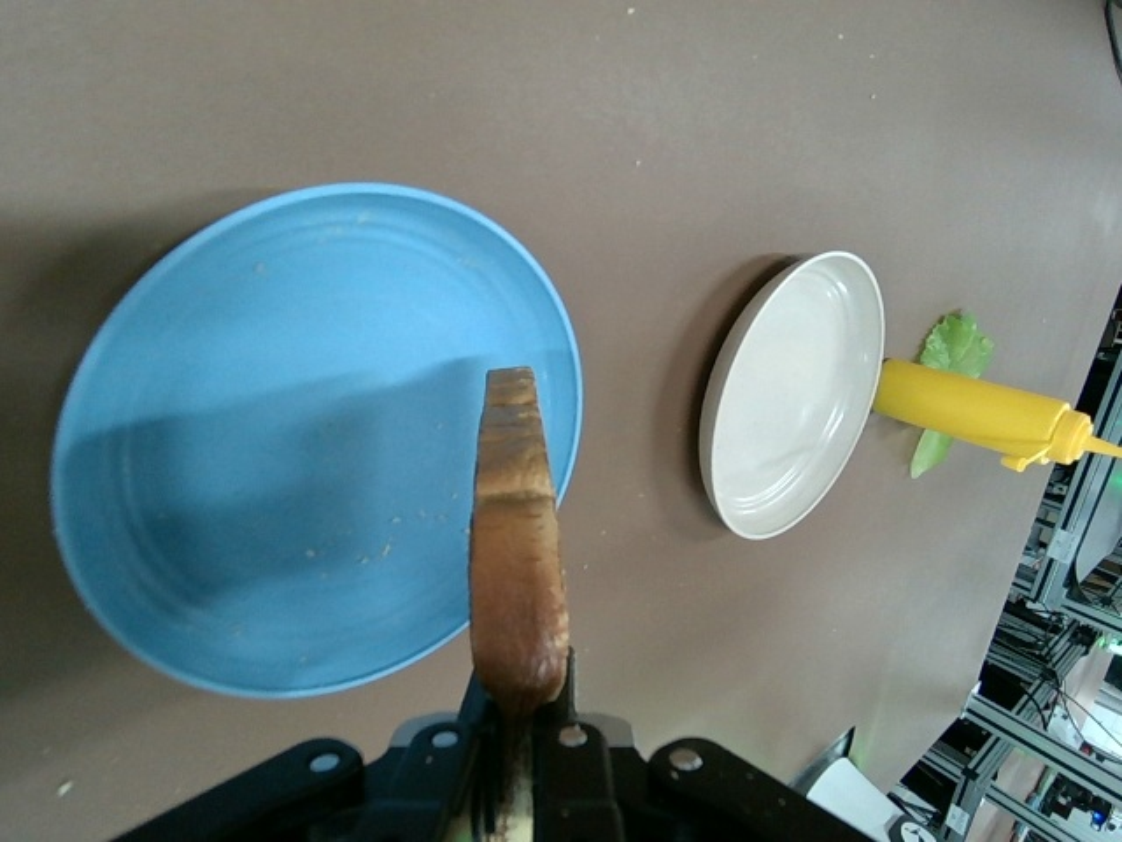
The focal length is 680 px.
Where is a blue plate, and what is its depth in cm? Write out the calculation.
Location: (263, 469)
Opposite edges: (147, 662), (476, 212)
Span in pixels = √((476 - 147)² + (662 - 212)²) = 557 px
Actual span ≈ 19.6 cm
Depth = focal length × actual span / span in pixels = 680 × 19.6 / 557 = 23.9 cm
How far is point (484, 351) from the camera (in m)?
0.298
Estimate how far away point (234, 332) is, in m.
0.227
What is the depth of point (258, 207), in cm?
21.3
